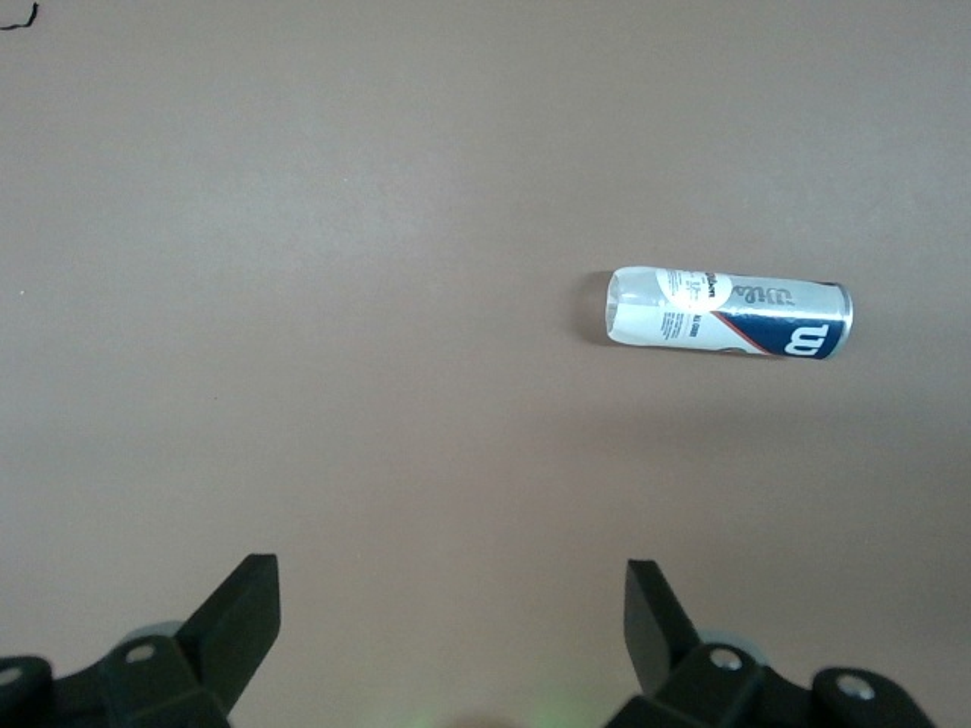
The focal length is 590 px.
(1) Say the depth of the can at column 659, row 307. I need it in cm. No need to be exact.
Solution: 53
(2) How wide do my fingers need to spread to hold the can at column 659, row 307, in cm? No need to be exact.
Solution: 7
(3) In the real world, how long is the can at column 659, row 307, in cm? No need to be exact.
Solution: 22
